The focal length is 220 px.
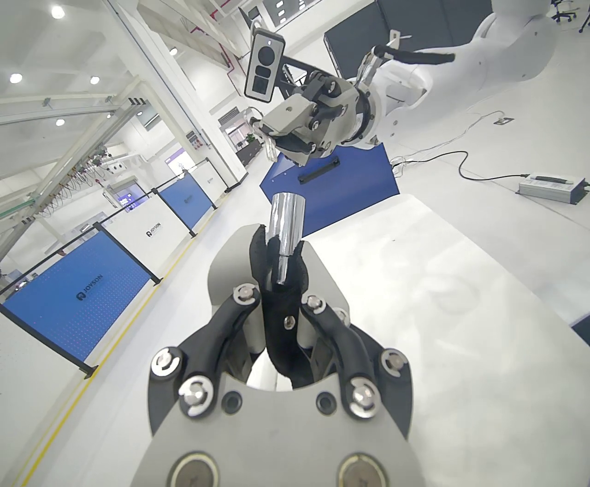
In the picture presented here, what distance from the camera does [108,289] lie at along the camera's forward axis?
2946 millimetres

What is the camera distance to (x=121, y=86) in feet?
16.318

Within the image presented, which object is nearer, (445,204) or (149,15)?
(445,204)

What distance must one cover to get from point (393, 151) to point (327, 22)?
5262 millimetres

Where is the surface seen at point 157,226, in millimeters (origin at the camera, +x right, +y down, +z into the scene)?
(-2270, -383, 3977)

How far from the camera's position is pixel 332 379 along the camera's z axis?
65 millimetres

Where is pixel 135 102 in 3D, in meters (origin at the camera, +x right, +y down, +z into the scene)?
(-3.503, -3.457, 5.010)

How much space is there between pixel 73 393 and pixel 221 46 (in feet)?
29.217

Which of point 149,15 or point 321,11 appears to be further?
point 321,11

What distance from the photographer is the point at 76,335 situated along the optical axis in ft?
8.180

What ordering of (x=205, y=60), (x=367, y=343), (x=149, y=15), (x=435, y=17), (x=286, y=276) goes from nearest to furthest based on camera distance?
(x=367, y=343) < (x=286, y=276) < (x=435, y=17) < (x=149, y=15) < (x=205, y=60)

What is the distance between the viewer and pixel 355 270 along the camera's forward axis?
0.503 meters

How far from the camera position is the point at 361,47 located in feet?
9.668

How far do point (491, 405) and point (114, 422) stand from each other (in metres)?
2.194

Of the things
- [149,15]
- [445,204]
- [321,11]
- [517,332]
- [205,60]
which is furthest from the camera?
[205,60]

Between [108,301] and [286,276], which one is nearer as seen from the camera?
[286,276]

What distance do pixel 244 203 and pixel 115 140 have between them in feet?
17.260

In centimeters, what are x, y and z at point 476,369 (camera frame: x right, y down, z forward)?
(23.6, 14.8, 25.1)

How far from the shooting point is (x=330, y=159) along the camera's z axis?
68.3 centimetres

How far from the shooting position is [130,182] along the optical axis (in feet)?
19.912

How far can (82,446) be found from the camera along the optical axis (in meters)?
1.427

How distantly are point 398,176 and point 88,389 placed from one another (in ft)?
12.205

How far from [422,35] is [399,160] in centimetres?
212.9
